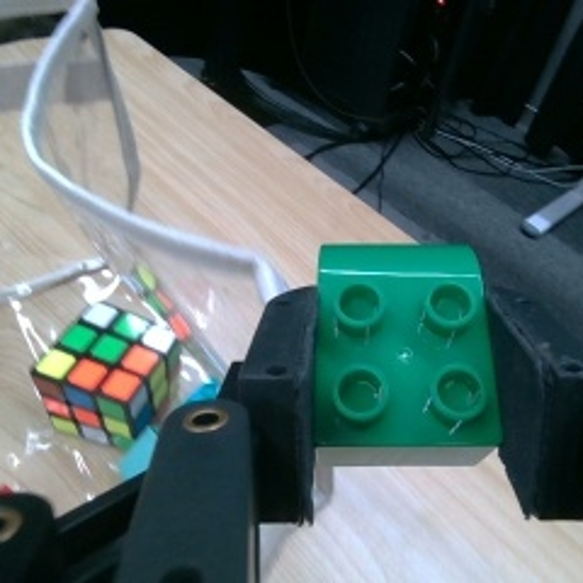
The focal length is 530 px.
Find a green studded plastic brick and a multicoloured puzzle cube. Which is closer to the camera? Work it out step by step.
Green studded plastic brick: at (406, 394), depth ≈ 9.0 cm
Multicoloured puzzle cube: at (105, 375), depth ≈ 27.8 cm
Compare the depths: 9.0 < 27.8
Answer: green studded plastic brick
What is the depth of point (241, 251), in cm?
15.3
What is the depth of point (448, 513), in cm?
33.3
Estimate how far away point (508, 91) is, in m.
2.201
